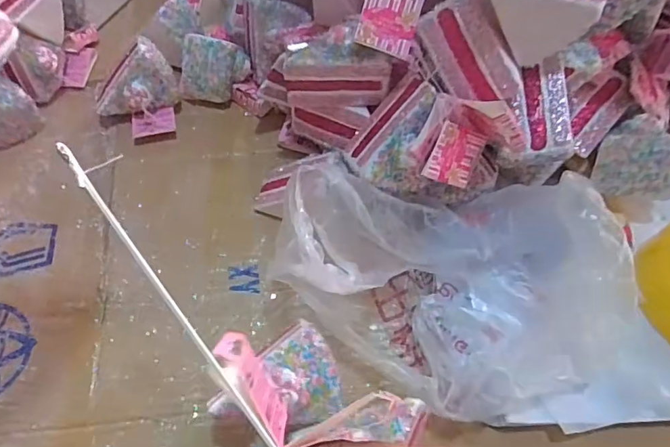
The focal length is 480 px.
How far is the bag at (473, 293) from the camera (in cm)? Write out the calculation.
Edge pixels: (272, 277), (635, 277)
Physical size ~ 27.6 cm
Size in the image = 635 - 272 = 363 px
Distance from the camera = focal length * physical size / size in the image = 480 * 27.6 / 363 = 36.5 cm
